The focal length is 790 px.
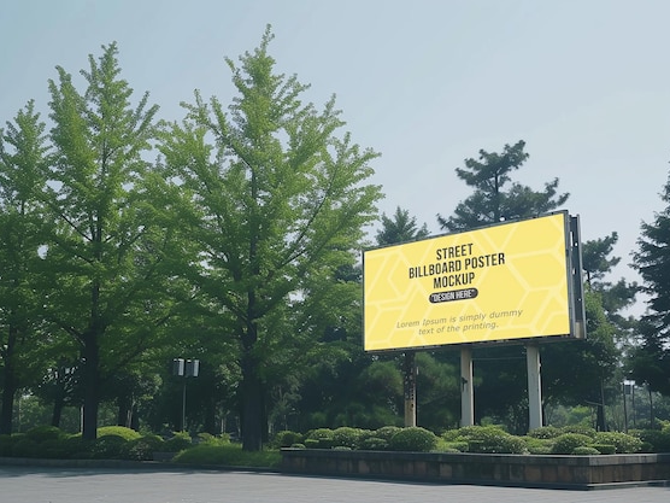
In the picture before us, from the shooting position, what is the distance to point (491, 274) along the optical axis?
2541 centimetres

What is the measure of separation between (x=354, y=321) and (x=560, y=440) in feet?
45.0

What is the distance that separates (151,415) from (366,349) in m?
30.5

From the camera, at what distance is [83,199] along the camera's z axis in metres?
31.7

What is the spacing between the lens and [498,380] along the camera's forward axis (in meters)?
49.3

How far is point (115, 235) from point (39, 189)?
3511 millimetres

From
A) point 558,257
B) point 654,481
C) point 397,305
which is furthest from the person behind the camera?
point 397,305

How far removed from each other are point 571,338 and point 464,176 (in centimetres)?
4323

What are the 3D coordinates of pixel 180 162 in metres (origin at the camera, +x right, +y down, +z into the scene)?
(-5.83, -3.36, 29.91)

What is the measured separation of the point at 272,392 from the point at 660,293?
23.9m

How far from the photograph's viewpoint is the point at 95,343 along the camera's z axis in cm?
3278

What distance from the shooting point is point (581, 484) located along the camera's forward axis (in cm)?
1795

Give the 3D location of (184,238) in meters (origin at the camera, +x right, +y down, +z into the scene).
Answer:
(-5.80, -0.51, 30.72)

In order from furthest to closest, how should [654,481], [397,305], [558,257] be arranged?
[397,305] > [558,257] > [654,481]

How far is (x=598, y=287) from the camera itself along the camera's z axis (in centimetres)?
6612

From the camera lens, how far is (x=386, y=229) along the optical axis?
5552 centimetres

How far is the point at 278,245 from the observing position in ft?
98.3

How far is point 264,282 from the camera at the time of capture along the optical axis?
96.3 ft

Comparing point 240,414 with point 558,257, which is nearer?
point 558,257

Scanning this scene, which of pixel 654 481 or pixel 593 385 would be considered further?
pixel 593 385

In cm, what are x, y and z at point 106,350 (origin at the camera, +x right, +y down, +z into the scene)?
(-934, 404, 3253)

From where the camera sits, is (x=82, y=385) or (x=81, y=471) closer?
(x=81, y=471)

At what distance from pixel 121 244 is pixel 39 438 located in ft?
27.9
